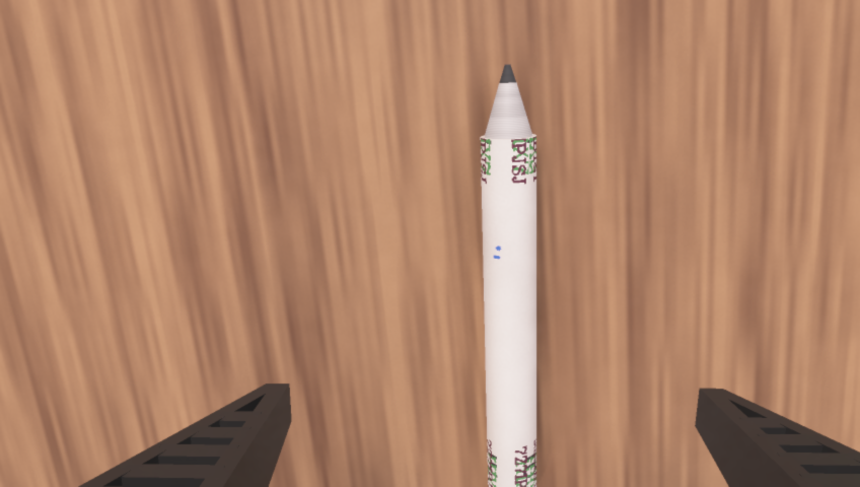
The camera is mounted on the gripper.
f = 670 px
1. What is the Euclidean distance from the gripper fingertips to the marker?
2.4 inches, roughly.
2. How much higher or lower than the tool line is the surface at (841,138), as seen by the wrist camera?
Jog 1.8 inches up.
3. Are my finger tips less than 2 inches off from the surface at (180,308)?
no
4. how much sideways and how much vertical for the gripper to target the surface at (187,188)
I'd say 3.5 inches to the left and 1.2 inches up.
